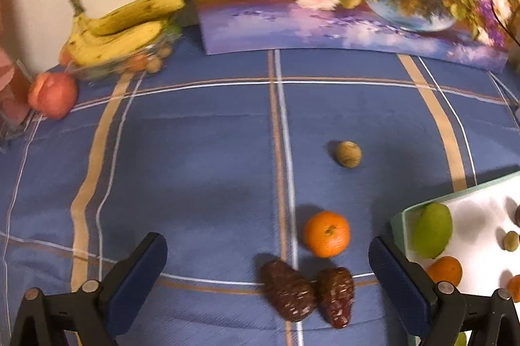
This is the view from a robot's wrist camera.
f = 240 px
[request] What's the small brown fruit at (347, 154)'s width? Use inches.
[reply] I'd estimate 1.0 in.
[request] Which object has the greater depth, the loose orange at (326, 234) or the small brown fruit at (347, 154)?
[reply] I'd go with the small brown fruit.
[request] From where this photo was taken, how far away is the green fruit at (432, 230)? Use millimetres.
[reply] Looks like 166 mm.
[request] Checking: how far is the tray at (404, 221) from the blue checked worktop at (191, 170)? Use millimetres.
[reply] Estimated: 206 mm.
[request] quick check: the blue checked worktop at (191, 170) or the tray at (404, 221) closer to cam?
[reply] The tray is in front.
